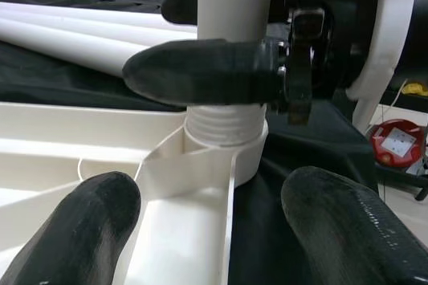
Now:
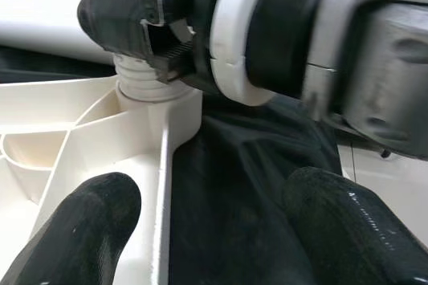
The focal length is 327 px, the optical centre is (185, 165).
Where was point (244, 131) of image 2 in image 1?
[288, 172]
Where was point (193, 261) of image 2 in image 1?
out of view
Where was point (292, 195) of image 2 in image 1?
on the gripper
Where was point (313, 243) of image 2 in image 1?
on the gripper
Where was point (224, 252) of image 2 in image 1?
out of view
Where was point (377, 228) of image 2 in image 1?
on the gripper
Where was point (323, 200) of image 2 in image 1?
on the gripper
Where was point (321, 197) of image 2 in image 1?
on the gripper
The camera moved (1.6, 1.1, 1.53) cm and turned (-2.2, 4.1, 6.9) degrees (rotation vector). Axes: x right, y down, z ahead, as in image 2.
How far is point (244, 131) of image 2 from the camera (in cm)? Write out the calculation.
Match in image 1: (288, 172)
Lens distortion: small
Corrected for the turn = (288, 172) rotated by (2.2, -4.1, -6.9) degrees = (262, 149)
Parallax in x = 262 - 244 = 18 px
Pixels from centre = 262 - 185 = 77 px
Depth = (focal length × move right - pixels from centre × move ahead) / parallax = (327 × 1.6 - 77 × 1.53) / 18 = (523.2 - 117.81) / 18 = 405.39 / 18 = 22.5 cm
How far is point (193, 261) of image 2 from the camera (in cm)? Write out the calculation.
Match in image 1: out of view, so can't triangulate
Estimated depth ≈ 14.6 cm
